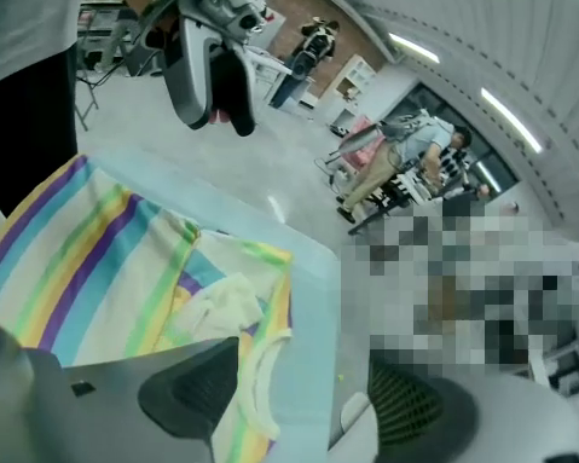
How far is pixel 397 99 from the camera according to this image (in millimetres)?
3836

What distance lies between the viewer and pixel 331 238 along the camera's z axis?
1638 mm

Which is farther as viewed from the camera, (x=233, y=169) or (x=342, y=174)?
(x=342, y=174)

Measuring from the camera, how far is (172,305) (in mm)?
215

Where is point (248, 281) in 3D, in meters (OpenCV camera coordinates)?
(-0.070, 0.082, 0.296)

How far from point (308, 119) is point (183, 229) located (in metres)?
4.402

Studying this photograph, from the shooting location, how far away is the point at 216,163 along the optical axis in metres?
1.497

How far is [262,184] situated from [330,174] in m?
1.235

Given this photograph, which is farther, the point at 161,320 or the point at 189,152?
the point at 189,152

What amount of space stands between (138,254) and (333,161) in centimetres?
291.9

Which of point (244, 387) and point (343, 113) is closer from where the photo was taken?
point (244, 387)

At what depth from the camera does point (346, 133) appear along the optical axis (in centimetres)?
432.2

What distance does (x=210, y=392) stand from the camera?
0.056 metres

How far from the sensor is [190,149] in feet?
4.750

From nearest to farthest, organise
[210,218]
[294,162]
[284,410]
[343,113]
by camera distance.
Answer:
[284,410], [210,218], [294,162], [343,113]

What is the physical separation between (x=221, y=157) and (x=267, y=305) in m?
1.623

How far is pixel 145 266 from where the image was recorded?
0.222 metres

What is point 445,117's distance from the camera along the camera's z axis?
125.89 inches

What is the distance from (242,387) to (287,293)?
16.9 centimetres

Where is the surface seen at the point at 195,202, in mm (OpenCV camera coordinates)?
(-179, -57, 330)

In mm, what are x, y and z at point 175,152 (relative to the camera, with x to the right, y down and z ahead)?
(-929, -658, 1341)

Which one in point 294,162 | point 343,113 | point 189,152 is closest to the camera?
point 189,152

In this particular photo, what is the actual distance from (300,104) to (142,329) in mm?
5379
